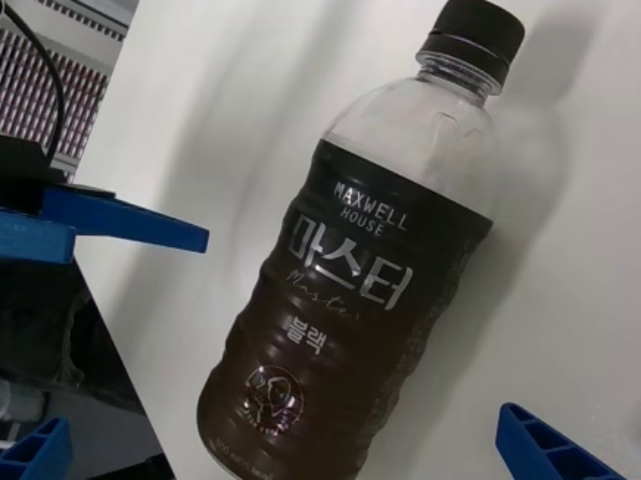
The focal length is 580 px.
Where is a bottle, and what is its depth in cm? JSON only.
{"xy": [389, 215], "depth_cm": 18.4}
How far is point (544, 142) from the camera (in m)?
0.211
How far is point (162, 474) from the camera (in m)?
1.092
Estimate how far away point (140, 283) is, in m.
0.514
